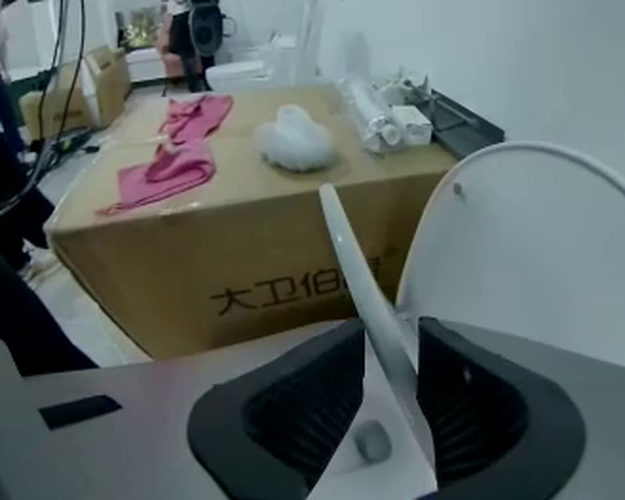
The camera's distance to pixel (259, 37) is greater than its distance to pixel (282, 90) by 1742 millimeters.
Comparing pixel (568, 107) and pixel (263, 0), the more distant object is pixel (263, 0).
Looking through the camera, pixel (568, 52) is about 238 millimeters away.
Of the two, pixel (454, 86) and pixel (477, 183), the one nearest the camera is pixel (477, 183).
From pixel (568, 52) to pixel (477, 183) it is 282 millimeters.
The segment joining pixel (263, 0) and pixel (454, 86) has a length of 2914 millimeters.
